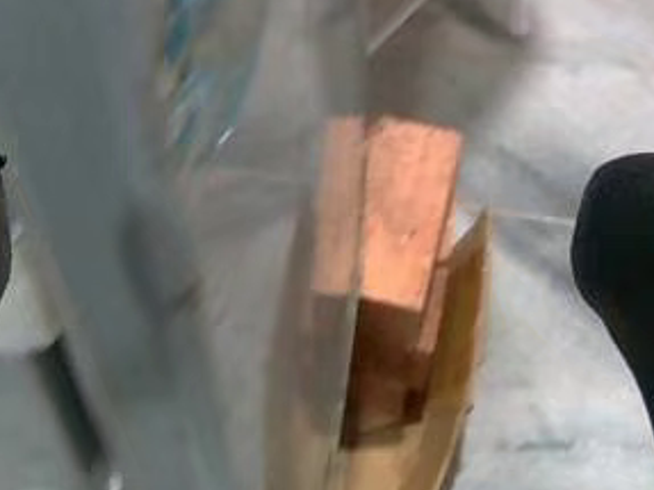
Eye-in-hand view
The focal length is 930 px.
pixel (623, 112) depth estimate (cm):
115.7
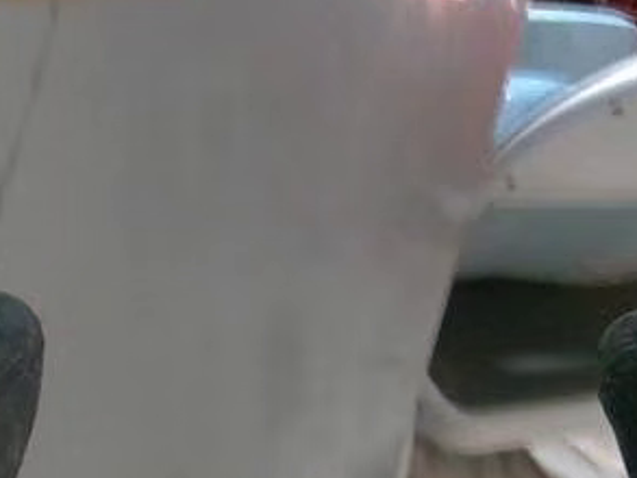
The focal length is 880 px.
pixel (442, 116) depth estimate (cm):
46.2
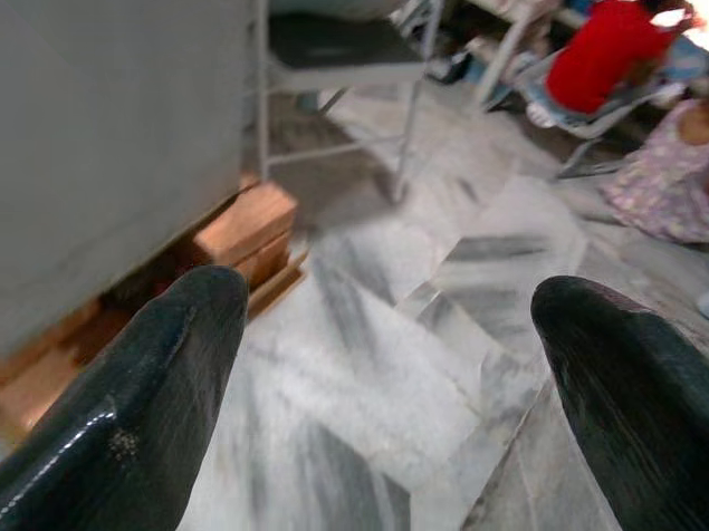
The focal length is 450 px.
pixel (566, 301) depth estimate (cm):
9.1
